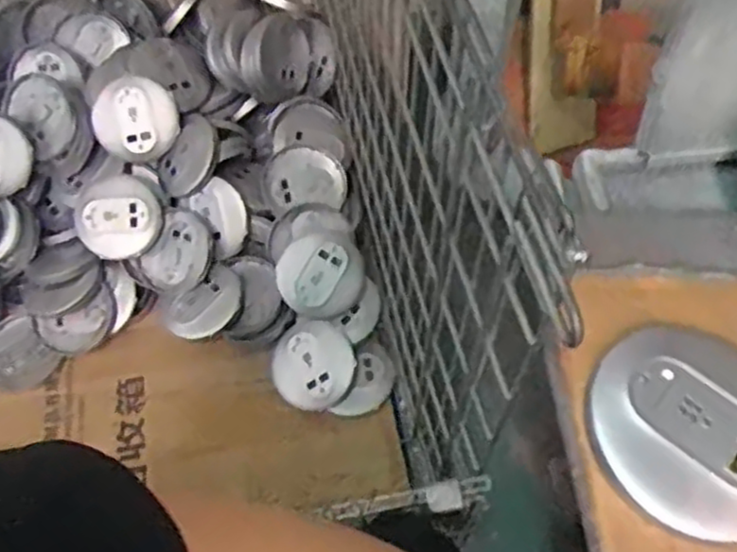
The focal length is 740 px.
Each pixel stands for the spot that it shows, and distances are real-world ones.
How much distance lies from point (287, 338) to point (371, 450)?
0.201 metres

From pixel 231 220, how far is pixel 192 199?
0.064 metres

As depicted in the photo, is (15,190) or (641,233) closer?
(641,233)

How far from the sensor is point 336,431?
107.6 centimetres

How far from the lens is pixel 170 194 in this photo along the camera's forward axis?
1072 millimetres

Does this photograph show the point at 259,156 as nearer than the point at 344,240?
No

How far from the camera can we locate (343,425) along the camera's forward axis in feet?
3.533

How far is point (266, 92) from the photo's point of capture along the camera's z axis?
1.159 m

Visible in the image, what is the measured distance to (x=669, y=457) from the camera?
17.86 inches

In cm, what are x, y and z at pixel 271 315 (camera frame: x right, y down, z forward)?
(-14.4, 5.8, 108.5)

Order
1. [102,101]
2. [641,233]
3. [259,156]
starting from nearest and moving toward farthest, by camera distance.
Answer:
1. [641,233]
2. [102,101]
3. [259,156]

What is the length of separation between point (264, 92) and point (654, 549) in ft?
2.983

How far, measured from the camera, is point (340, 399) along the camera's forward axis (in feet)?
3.501

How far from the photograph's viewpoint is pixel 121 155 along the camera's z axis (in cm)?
107.1

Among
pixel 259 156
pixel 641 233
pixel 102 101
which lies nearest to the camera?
pixel 641 233

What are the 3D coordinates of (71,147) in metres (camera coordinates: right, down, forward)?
(-0.431, -0.186, 1.053)

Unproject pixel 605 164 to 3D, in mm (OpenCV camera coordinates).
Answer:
(186, -88, 596)

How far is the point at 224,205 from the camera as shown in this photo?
1085 mm

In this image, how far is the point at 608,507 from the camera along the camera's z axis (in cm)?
44.4

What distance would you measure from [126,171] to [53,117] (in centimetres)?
12.5

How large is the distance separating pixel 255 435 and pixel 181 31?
2.100 feet

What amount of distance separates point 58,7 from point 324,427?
2.365 feet

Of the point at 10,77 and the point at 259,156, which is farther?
the point at 259,156
